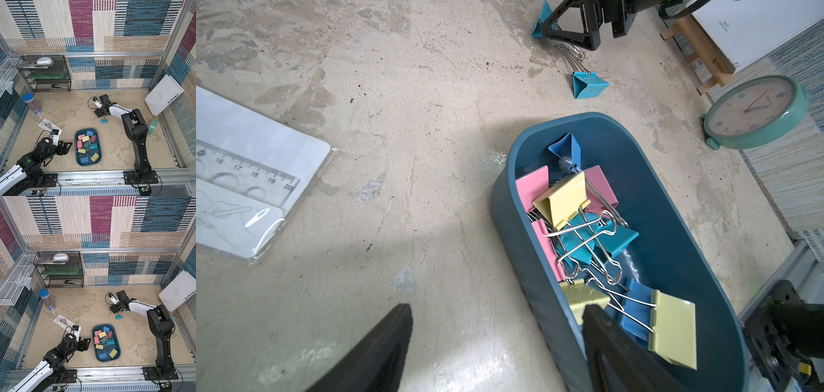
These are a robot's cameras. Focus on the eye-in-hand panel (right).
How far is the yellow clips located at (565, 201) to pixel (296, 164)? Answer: About 0.201 m.
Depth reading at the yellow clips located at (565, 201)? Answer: About 0.195 m.
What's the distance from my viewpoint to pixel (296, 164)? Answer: About 0.147 m.
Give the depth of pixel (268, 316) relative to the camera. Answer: About 0.124 m.
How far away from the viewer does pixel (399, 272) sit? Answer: About 0.156 m.
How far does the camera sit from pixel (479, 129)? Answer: About 0.222 m.
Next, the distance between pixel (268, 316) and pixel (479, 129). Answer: About 0.192 m.
